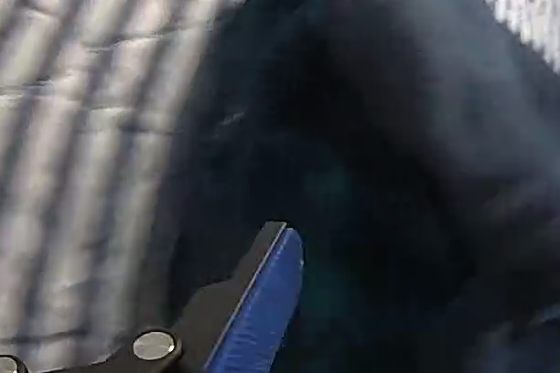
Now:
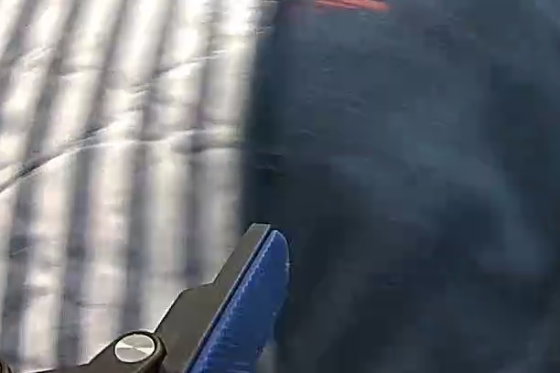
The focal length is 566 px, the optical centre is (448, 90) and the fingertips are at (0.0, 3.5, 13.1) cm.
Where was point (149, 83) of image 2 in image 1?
[105, 47]
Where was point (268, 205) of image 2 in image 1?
[206, 195]
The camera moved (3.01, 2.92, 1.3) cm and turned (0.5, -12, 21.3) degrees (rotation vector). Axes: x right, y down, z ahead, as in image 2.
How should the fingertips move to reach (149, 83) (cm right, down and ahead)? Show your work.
In image 1: (105, 47)
Lens distortion: too large to triangulate
Depth by eye ≈ 20.1 cm
Right of the camera ≈ -11.8 cm
Down from the camera ≈ -0.2 cm
Offset = (right, down, depth) − fingertips = (-11.8, -0.2, 20.1) − (0.0, 3.5, 13.1) = (-11.8, -3.7, 7.0) cm
Between the fingers? no
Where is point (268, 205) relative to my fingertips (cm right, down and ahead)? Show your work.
In image 1: (206, 195)
Lens distortion: too large to triangulate
Depth by eye ≈ 17.8 cm
Right of the camera ≈ -6.0 cm
Down from the camera ≈ 3.8 cm
Offset = (right, down, depth) − fingertips = (-6.0, 3.8, 17.8) − (0.0, 3.5, 13.1) = (-6.0, 0.3, 4.7) cm
Between the fingers? no
